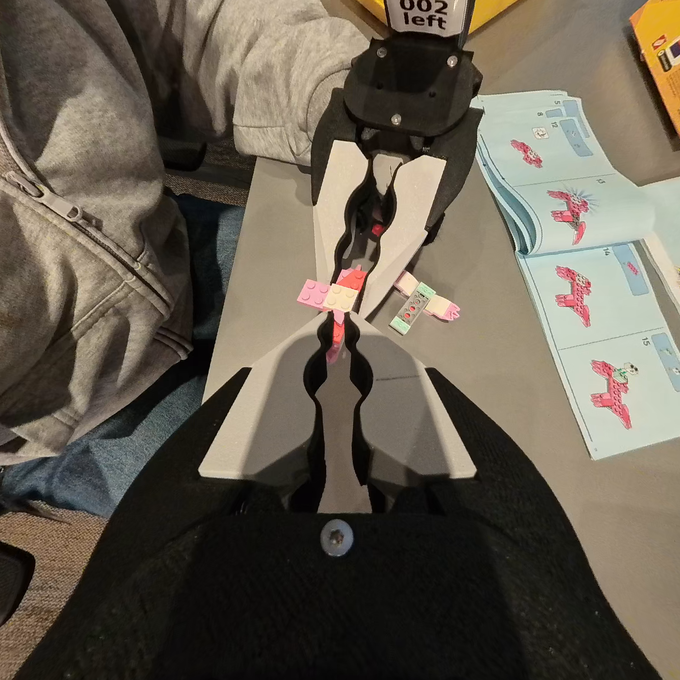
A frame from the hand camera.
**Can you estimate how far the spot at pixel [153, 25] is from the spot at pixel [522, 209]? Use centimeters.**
36.1 cm.

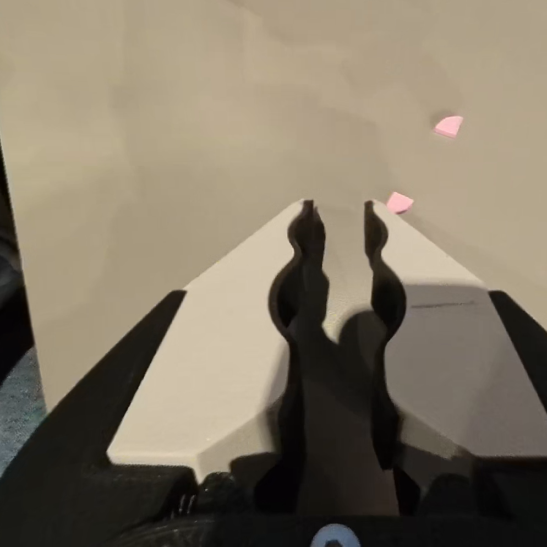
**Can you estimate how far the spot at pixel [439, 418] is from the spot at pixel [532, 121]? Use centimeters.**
13.3 cm.

